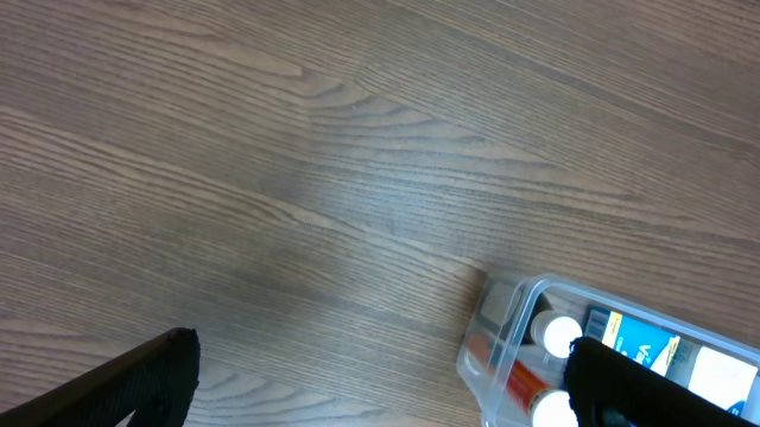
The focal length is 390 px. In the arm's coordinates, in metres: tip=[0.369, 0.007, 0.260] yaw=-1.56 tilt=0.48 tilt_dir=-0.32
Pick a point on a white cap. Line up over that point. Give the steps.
White cap: at (555, 327)
Going straight down, the gripper lands at: (331, 250)
Offset right in the image ≈ 0.153 m
Offset up in the image ≈ -0.045 m
Image right, in the arm's axes = (cos(yaw), sin(yaw)) = (cos(-1.56), sin(-1.56)) = (0.011, -1.000)
Image up, in the arm's axes = (-sin(yaw), cos(yaw)) = (1.000, 0.011)
Move = offset right × image right + offset up × image up = 0.153 × (0.011, -1.000) + (-0.045) × (1.000, 0.011) = (-0.043, -0.153) m
Target = tip + move = (0.369, 0.007) + (-0.043, -0.153) = (0.326, -0.146) m
Length of the move = √((-0.043)² + (-0.153)²) = 0.159 m
Lined up before moving (within 0.02 m)? 0.159 ≥ 0.02, so no
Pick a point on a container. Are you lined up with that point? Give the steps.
Container: at (710, 362)
Going straight down, the gripper lands at: (331, 250)
Offset right in the image ≈ 0.359 m
Offset up in the image ≈ -0.104 m
Image right, in the arm's axes = (cos(yaw), sin(yaw)) = (cos(-1.56), sin(-1.56)) = (0.011, -1.000)
Image up, in the arm's axes = (-sin(yaw), cos(yaw)) = (1.000, 0.011)
Move = offset right × image right + offset up × image up = 0.359 × (0.011, -1.000) + (-0.104) × (1.000, 0.011) = (-0.100, -0.360) m
Target = tip + move = (0.369, 0.007) + (-0.100, -0.360) = (0.269, -0.353) m
Length of the move = √((-0.100)² + (-0.360)²) = 0.374 m
Lined up (within 0.02 m)? 0.374 ≥ 0.02, so no
